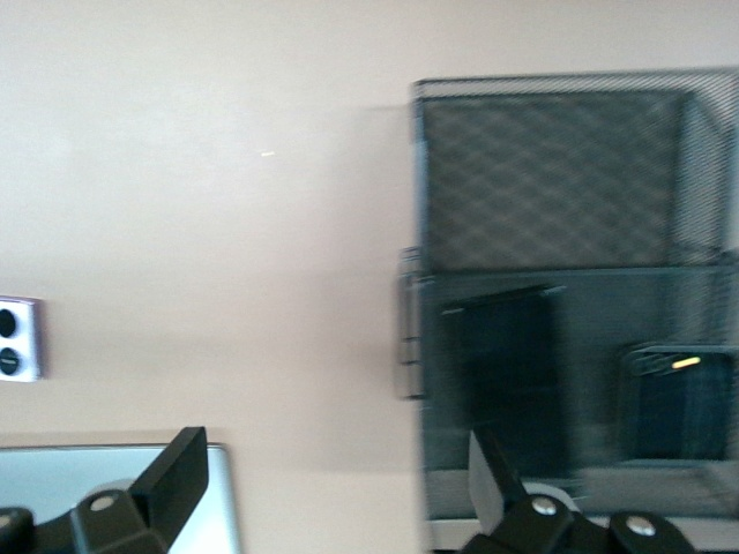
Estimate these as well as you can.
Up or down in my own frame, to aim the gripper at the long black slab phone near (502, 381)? Move the gripper down.
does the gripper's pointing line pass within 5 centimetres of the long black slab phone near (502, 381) no
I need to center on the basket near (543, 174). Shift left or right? I'm going with right.
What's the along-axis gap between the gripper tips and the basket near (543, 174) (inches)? That'd be 10 inches.
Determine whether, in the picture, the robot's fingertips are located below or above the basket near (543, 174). In the picture, the robot's fingertips are below the basket near (543, 174).
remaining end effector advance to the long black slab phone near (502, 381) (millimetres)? About 141 millimetres.
